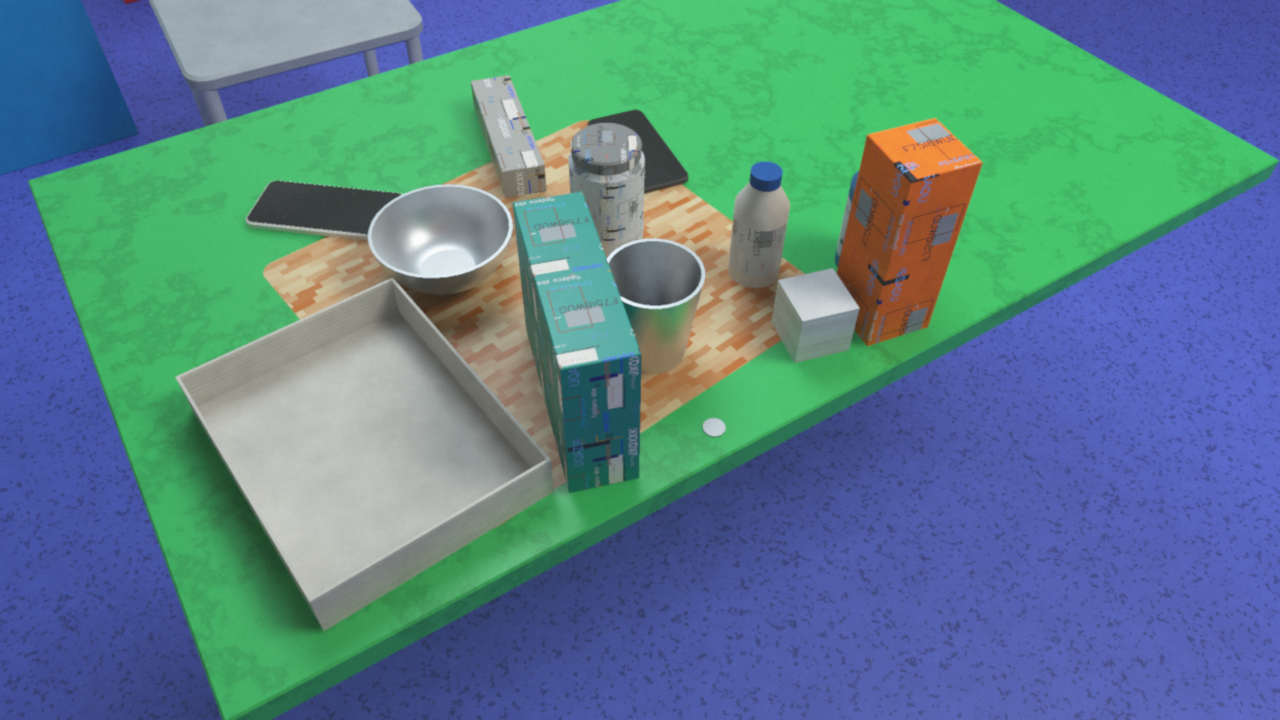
Query: Is the box at pixel (508, 137) nearer the camera than the cup at pixel (658, 285), or is it the reverse?
1: the cup
2: the box
Result: 1
Query: Check: the spot at pixel (1028, 54) nearer than 220 cm to camera?
1: Yes
2: No
Result: 1
Query: Tell me how far into the scene the bowl at pixel (441, 238) sits, measured from the camera.
1: 215.2 cm
2: 101.7 cm
Result: 2
